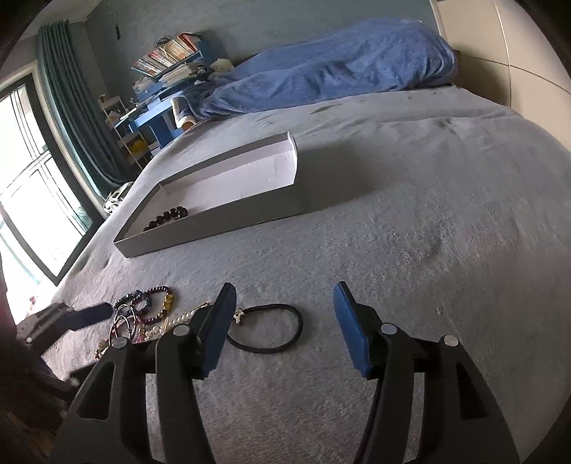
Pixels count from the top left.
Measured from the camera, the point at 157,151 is 174.9 cm away.
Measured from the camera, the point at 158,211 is 37.8 cm away.
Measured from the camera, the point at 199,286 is 20.0 cm away.
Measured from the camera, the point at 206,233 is 25.1 cm away.
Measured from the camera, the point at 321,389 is 10.4 cm away.
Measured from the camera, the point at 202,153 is 59.1 cm away.
